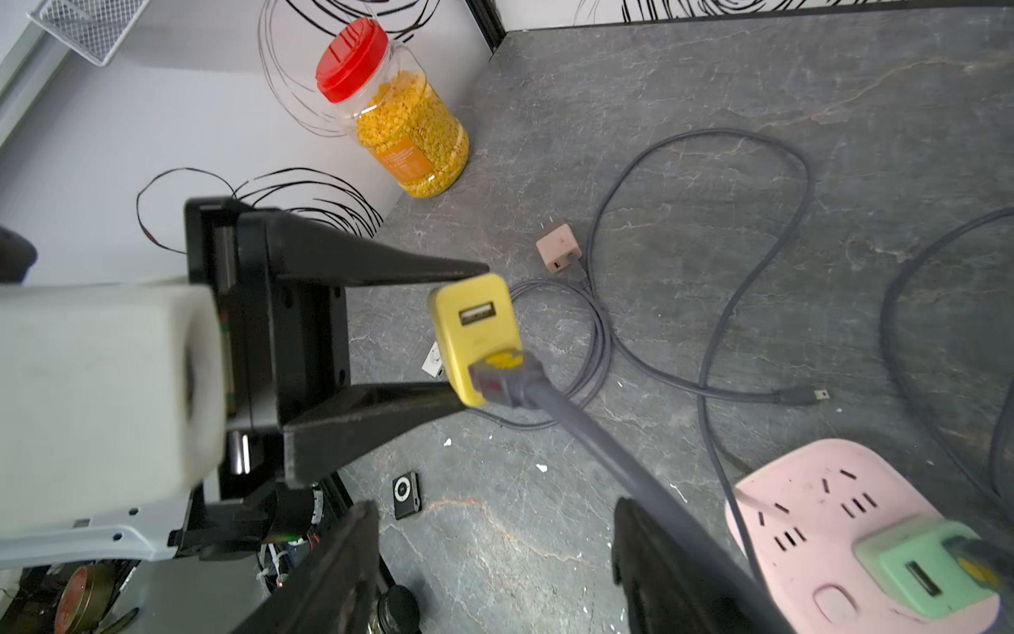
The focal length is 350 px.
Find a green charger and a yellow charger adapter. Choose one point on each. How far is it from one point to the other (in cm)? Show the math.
Green charger: pixel (903, 556), depth ≈ 16.7 cm
Yellow charger adapter: pixel (470, 307), depth ≈ 11.8 cm
Gap in the image plane ≈ 22.8 cm
Depth gap = 16.7 - 11.8 = 4.9 cm
Distance = √(gap in the image plane² + depth gap²) = √(22.8² + 4.9²) = 23.3 cm
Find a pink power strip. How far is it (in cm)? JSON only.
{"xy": [829, 494], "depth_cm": 21.6}
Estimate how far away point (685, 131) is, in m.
0.391
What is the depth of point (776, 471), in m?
0.232
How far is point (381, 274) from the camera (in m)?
0.129
